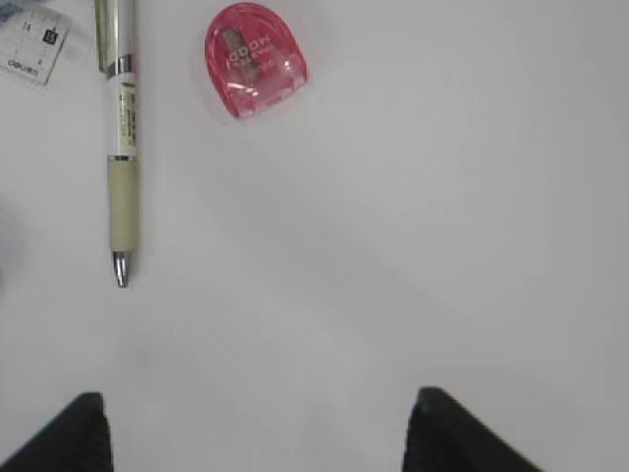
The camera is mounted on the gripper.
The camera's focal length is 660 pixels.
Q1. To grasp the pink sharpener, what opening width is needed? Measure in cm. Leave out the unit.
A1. 3.8

